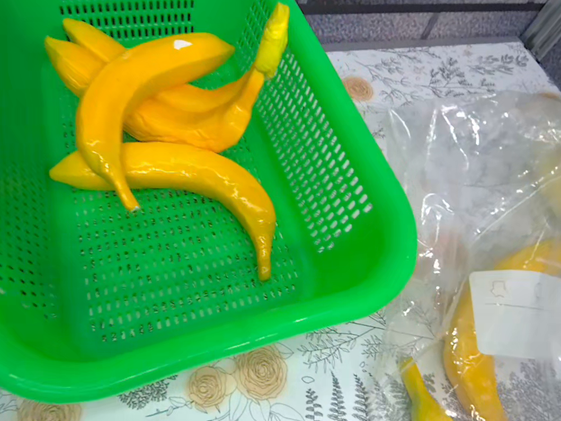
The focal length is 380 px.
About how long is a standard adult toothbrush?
About 19 centimetres
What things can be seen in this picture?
Bananas, a basket, a clear plastic bag, a patterned tabletop
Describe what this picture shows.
A green plastic basket holding yellow bananas sits on a flower-patterned surface, beside a clear plastic bag with more yellow fruit in it.
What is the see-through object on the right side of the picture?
It is a clear plastic bag with yellow, banana-like items inside.
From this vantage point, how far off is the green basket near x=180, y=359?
7.2 inches
